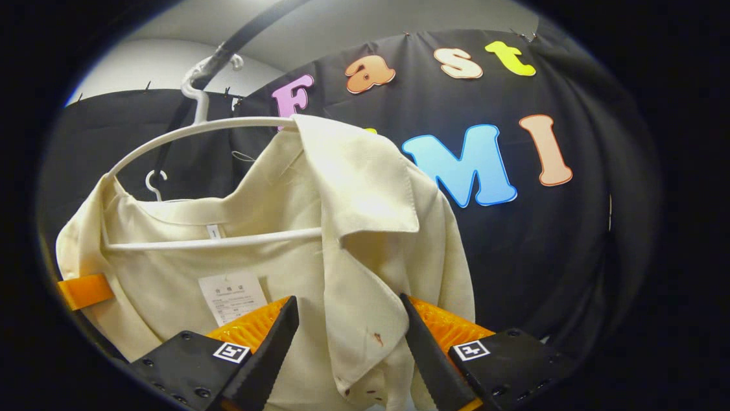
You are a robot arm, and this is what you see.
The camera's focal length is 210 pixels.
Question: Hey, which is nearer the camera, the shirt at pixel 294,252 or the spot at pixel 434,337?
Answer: The spot at pixel 434,337

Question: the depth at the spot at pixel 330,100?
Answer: 79.9 cm

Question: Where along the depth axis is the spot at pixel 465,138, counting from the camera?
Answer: 61.7 cm

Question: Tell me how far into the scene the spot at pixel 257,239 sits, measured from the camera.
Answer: 13.3 cm

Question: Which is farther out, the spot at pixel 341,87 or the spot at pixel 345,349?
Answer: The spot at pixel 341,87

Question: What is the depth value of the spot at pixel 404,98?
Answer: 68.5 cm

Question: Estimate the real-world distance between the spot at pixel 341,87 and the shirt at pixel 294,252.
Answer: 90.4 cm

